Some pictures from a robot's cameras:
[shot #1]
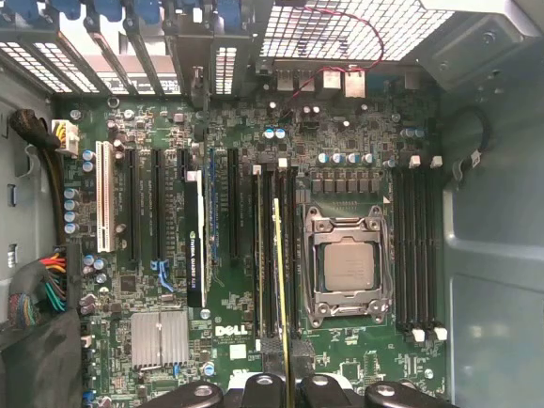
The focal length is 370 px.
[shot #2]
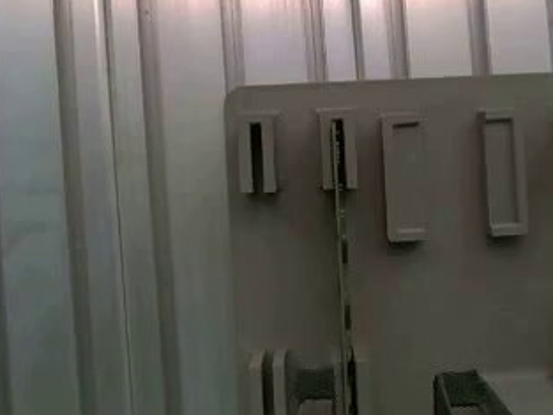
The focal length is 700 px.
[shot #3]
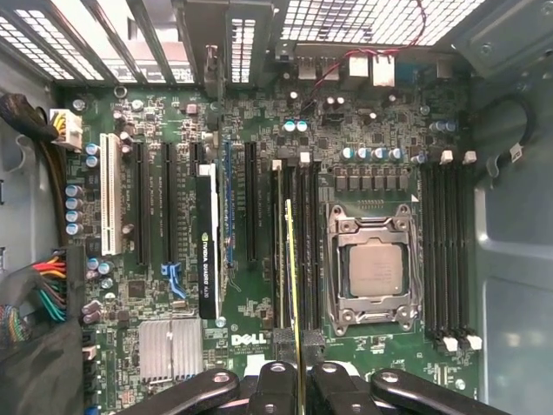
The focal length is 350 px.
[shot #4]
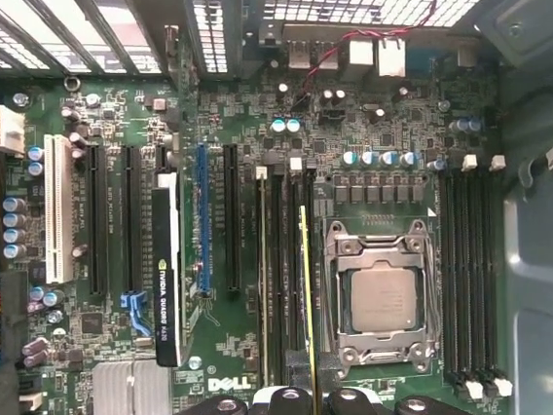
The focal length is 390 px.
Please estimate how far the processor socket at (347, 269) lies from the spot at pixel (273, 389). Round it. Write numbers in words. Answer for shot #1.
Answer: Nine inches
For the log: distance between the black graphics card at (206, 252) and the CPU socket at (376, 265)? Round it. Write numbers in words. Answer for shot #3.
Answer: Six inches
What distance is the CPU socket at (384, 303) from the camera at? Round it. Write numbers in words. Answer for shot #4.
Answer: Ten inches
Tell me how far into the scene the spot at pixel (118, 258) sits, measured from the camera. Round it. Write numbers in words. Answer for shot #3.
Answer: Ten inches
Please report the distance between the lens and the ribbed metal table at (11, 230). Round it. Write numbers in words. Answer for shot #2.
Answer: Fourteen inches
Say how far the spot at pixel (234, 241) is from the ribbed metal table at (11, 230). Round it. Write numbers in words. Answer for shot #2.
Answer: Four inches
